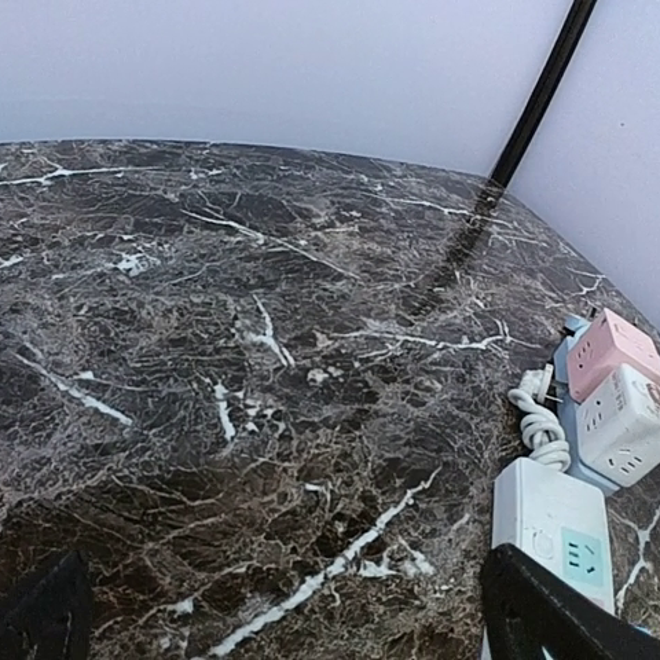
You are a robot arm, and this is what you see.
Which side of the pink plug block at (612, 343) is its far side from the gripper, right or left, as the camera sees it?
right

Which image half, left or right, should the arm drop a lid in so it shares a side with the pink plug block at (612, 343)?
right

Which way, right or left, should you tell someone standing in front of the camera and facing it to turn so the white power strip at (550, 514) is straight ahead?
left

Bucketing x into two bins where bin 0 is the left half, which does the white power strip fall in, column 1 or column 0?
column 1

